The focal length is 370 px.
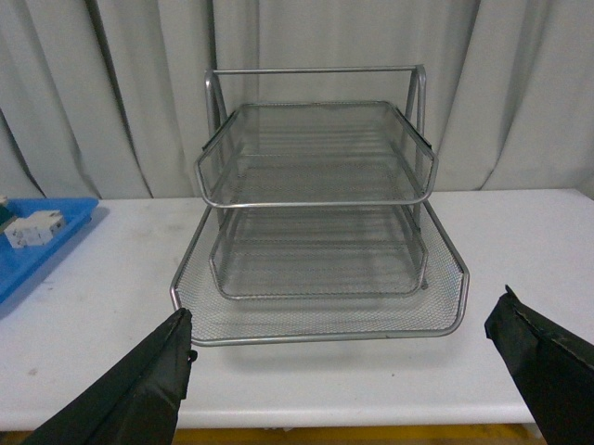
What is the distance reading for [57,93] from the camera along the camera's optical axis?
0.626 meters

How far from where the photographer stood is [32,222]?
607mm

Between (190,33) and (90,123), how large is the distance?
24.6cm

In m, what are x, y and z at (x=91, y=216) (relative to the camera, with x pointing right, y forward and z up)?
(-0.395, 0.704, 0.020)

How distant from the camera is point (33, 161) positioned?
0.696m

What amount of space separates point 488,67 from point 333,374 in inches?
21.32

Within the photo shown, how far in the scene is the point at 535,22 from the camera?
575 mm

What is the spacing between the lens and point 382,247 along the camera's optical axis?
1.917 ft

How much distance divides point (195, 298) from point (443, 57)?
1.773 ft

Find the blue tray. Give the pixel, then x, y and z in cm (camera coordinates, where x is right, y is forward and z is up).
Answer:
(37, 260), at (-39.8, 56.1, -5.2)

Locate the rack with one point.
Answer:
[316, 185]

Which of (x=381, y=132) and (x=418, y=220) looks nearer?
(x=418, y=220)

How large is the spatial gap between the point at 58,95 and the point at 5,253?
0.280 m

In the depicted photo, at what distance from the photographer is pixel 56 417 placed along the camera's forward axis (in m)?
0.064

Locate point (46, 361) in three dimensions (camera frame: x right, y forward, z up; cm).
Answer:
(-28.9, 42.3, -15.5)

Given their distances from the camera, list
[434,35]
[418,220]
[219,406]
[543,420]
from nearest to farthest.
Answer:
1. [543,420]
2. [219,406]
3. [418,220]
4. [434,35]

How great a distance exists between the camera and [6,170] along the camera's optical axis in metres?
0.701

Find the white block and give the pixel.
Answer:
(35, 227)

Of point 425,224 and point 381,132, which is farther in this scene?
point 381,132

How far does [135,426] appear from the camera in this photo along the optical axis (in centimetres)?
7.1
